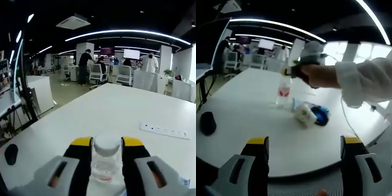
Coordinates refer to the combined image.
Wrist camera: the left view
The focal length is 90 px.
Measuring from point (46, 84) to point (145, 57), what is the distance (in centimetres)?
252.8

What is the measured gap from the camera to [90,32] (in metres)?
3.468

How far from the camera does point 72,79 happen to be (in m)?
4.102

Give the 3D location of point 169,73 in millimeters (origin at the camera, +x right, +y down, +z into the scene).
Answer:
(2618, -923, 2337)

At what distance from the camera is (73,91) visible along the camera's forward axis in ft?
9.514

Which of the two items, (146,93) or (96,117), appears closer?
(96,117)

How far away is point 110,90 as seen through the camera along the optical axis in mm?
780

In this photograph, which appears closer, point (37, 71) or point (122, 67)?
point (122, 67)

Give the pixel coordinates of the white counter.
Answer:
(135,115)

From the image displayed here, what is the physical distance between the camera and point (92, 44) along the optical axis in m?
5.129

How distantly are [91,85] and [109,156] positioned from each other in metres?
3.538

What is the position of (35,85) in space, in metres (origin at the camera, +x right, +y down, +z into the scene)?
(-1.233, -0.237, 1.371)

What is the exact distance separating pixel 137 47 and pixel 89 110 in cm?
574.3

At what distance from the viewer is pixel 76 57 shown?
5.078 meters

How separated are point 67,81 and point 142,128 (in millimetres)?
4435

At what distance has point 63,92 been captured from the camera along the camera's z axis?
2861 mm

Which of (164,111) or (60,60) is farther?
(60,60)

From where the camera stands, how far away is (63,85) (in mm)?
3634
